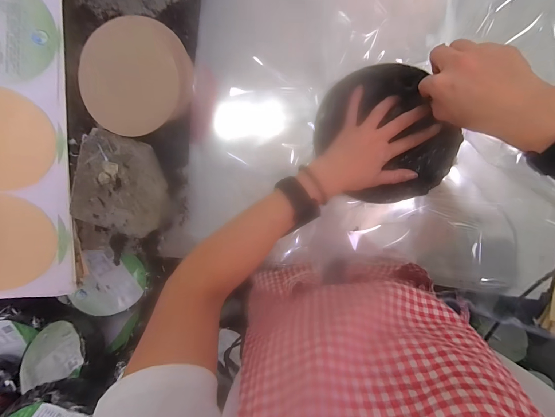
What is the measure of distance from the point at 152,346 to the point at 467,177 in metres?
0.566

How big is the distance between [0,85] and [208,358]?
507 mm

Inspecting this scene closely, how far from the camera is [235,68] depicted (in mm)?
414

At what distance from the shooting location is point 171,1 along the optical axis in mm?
421

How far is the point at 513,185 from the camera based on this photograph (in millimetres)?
450

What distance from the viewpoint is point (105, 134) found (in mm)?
423

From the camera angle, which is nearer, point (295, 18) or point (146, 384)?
point (146, 384)

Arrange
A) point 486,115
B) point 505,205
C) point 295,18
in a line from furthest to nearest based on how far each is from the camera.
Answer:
point 505,205
point 295,18
point 486,115

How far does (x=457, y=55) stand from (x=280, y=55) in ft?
0.789

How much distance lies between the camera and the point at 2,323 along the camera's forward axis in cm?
54.7

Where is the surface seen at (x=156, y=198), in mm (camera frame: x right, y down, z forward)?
(-194, -16, 435)

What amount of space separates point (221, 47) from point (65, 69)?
25.3cm

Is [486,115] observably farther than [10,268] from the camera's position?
No

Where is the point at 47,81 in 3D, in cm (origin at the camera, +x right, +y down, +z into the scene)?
(-35.5, -19.6, 41.7)

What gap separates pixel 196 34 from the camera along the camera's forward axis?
1.359ft

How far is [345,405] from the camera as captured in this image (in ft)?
0.608

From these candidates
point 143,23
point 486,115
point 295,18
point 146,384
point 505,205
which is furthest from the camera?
point 505,205

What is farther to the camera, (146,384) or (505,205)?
(505,205)

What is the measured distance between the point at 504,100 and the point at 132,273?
0.652m

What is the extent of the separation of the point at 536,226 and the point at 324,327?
16.88 inches

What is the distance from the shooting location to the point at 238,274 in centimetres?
28.1

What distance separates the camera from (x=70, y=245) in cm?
45.7

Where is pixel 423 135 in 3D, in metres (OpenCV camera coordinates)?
(0.192, -0.096, 0.356)
